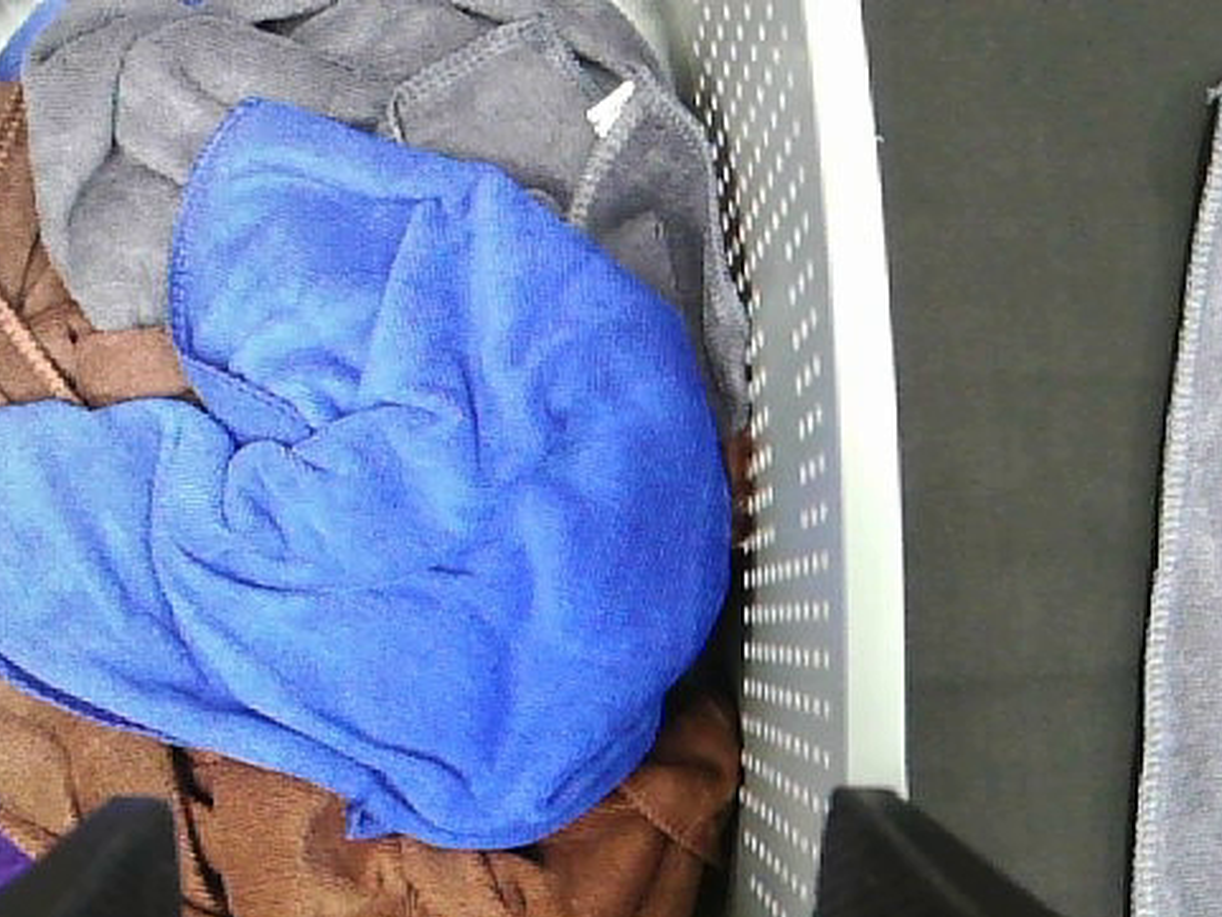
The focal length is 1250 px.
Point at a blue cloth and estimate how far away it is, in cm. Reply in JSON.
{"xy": [415, 577], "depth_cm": 33.9}
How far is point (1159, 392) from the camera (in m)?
0.397
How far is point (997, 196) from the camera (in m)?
0.403
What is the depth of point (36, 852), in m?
0.338
